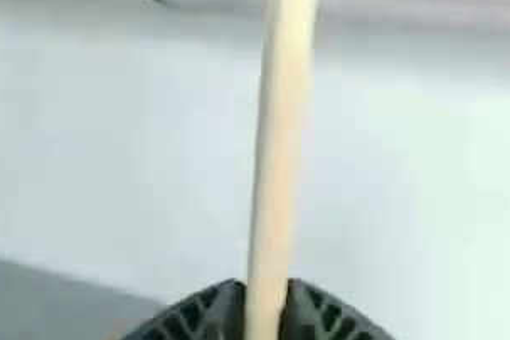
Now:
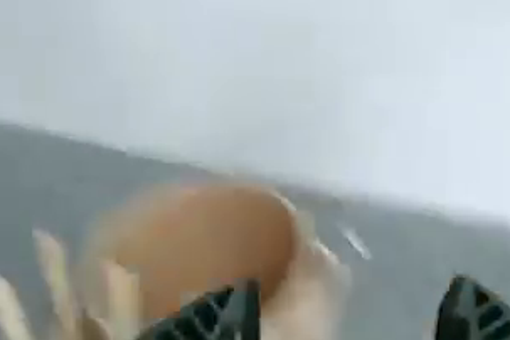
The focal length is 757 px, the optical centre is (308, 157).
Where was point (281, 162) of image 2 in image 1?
hidden
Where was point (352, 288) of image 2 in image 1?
out of view
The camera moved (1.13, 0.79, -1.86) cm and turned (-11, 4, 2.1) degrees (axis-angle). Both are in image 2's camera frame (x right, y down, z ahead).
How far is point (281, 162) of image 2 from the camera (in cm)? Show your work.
In image 1: hidden, so can't triangulate
Depth by eye ≈ 52.4 cm
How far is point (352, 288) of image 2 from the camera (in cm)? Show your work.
In image 1: out of view, so can't triangulate
Depth by eye ≈ 45.6 cm
